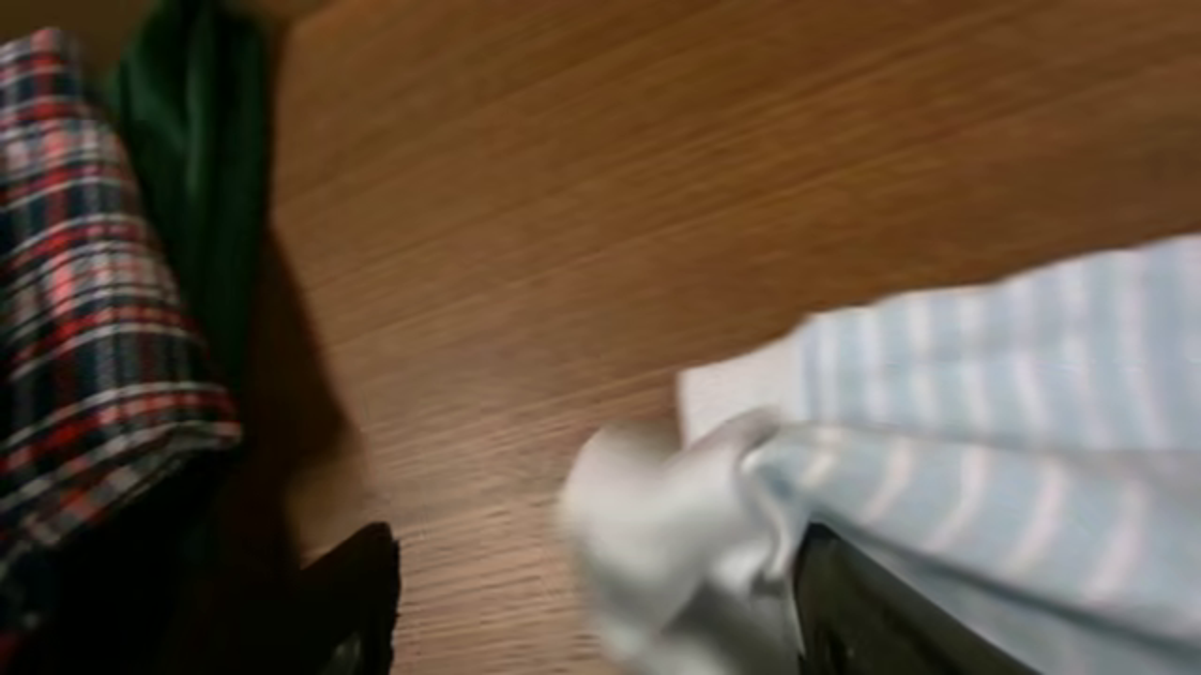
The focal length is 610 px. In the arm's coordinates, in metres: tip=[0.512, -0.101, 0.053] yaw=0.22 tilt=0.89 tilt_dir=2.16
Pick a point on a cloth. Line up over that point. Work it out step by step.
Cloth: pixel (978, 428)
Going straight down, the gripper lands at: (669, 557)
Gap right in the image ≈ 0.063 m
Gap up in the image ≈ 0.026 m
Image right, in the arm's axes = (cos(yaw), sin(yaw)) = (cos(0.22), sin(0.22)) = (0.976, 0.218)
Image up, in the arm's axes = (-sin(yaw), cos(yaw)) = (-0.218, 0.976)
Move = gap right × image right + gap up × image up = 0.063 × (0.976, 0.218) + 0.026 × (-0.218, 0.976) = (0.056, 0.039) m
Goal = tip + move = (0.512, -0.101) + (0.056, 0.039) = (0.568, -0.062) m
Length of the move = √(0.056² + 0.039²) = 0.068 m
Already lined up (within 0.02 m)? 0.068 ≥ 0.02, so no
